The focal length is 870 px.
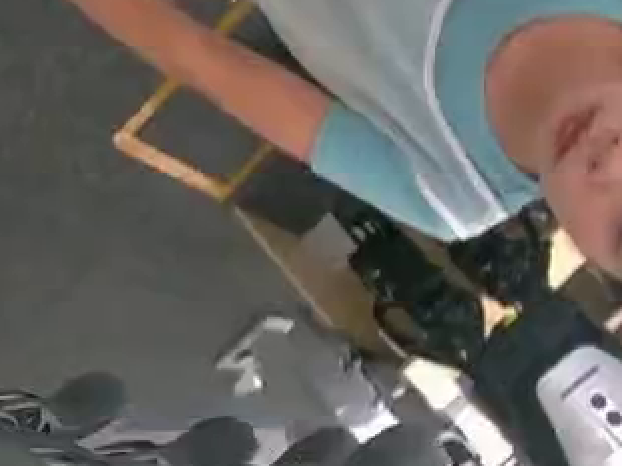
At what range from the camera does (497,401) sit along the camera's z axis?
1.905m

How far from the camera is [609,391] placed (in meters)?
1.814

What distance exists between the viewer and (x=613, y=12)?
0.687 m

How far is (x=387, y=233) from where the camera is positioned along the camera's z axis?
213.7 cm

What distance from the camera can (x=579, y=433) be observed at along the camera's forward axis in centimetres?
179.7

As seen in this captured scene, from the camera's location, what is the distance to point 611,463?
1.755 m
